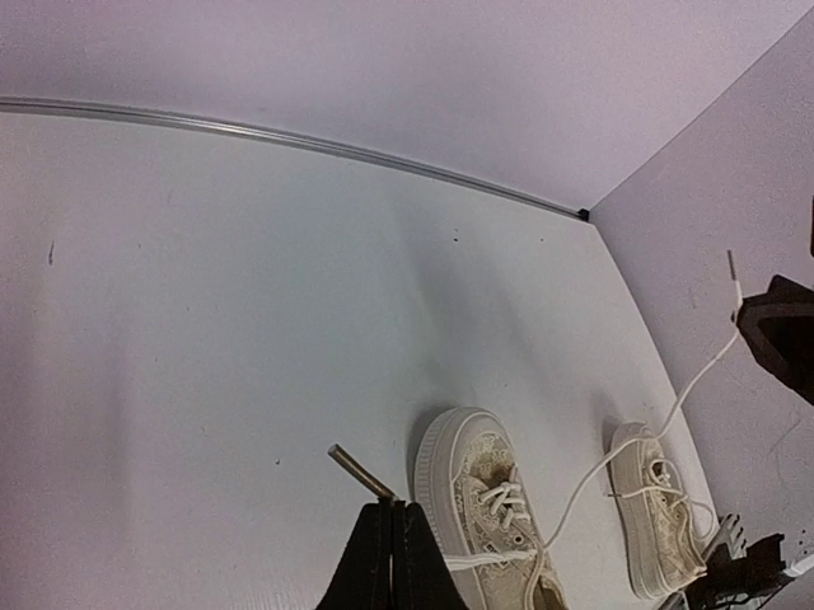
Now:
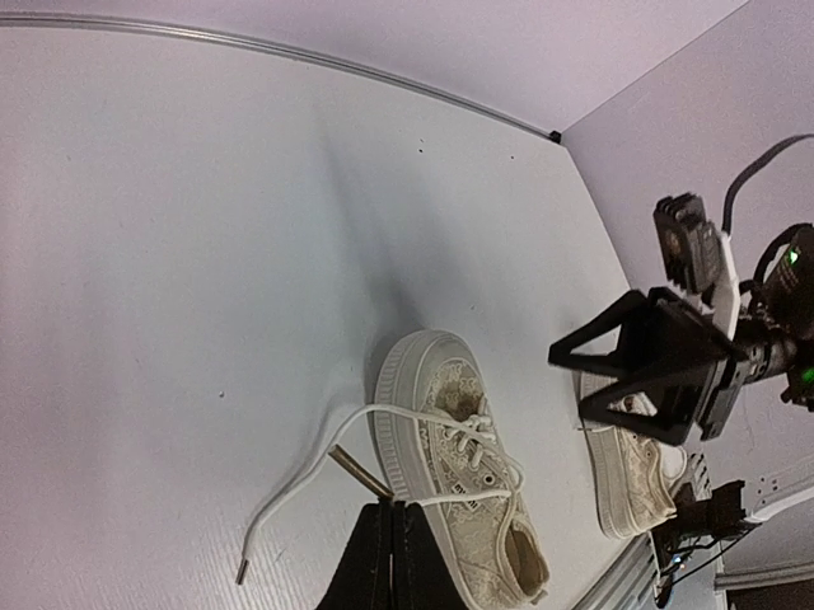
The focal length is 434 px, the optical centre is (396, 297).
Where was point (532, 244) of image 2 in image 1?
[562, 322]
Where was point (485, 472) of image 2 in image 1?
[515, 532]
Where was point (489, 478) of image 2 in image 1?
[518, 538]
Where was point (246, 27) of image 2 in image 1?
[292, 124]
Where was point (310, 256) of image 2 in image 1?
[357, 340]
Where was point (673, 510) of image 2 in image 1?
[703, 568]
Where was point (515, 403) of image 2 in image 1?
[547, 472]
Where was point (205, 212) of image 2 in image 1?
[262, 300]
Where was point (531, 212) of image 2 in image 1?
[560, 292]
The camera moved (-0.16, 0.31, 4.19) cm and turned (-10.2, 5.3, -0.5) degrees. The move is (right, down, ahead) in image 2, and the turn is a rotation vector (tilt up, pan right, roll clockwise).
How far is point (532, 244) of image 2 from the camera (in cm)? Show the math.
In image 1: (562, 322)
Lens distortion: too large to triangulate
Estimated depth ≈ 59.2 cm
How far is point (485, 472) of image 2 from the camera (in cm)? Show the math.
In image 1: (515, 532)
Lens distortion: too large to triangulate
Estimated depth ≈ 30.2 cm
